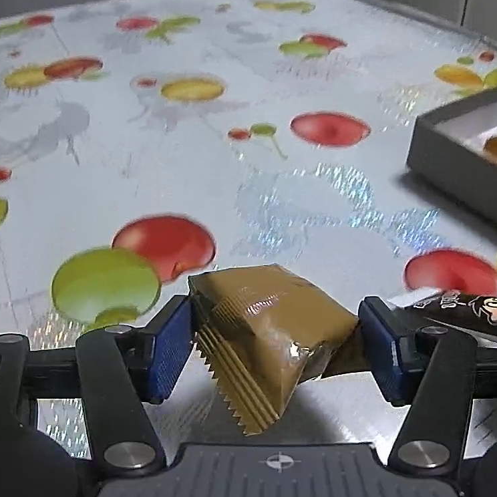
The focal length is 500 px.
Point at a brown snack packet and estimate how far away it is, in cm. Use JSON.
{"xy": [270, 331], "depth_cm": 12.9}
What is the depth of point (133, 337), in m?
0.109
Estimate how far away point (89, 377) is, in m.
0.081
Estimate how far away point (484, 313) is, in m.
0.181
